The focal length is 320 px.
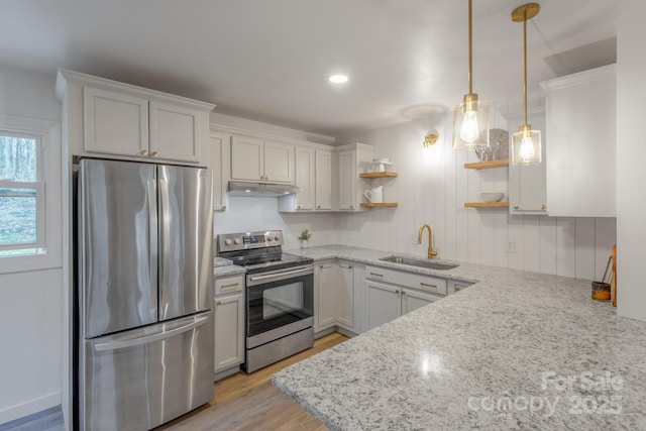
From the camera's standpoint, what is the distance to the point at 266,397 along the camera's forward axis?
2424mm

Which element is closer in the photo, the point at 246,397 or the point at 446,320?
the point at 446,320

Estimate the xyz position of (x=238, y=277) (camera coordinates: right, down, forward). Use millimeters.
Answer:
(-713, 521, 2670)

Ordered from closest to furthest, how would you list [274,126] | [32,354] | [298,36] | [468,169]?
[298,36], [32,354], [468,169], [274,126]

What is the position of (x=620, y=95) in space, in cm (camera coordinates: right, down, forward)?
(145, -59, 154)

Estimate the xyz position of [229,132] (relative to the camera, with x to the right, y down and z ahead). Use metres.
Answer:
(-0.88, -0.78, 2.97)

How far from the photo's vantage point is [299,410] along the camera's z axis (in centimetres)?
228

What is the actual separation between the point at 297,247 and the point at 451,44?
8.70ft

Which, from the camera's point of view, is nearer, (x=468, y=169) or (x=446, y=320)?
(x=446, y=320)

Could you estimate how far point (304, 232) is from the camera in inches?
153

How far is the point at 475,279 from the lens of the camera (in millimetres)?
2391

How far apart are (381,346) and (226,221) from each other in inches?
94.0

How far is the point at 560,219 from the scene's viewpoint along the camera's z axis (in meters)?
2.53

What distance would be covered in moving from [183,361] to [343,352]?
1.55m

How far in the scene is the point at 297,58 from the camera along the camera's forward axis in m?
2.05

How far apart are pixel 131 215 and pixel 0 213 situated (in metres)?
1.05

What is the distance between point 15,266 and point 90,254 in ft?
2.85

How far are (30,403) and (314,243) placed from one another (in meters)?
2.84

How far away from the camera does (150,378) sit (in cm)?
204

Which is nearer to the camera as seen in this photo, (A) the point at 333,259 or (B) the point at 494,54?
(B) the point at 494,54

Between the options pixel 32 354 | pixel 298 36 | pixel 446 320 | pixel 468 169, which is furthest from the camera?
pixel 468 169

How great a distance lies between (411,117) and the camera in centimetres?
337

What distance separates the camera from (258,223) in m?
3.49
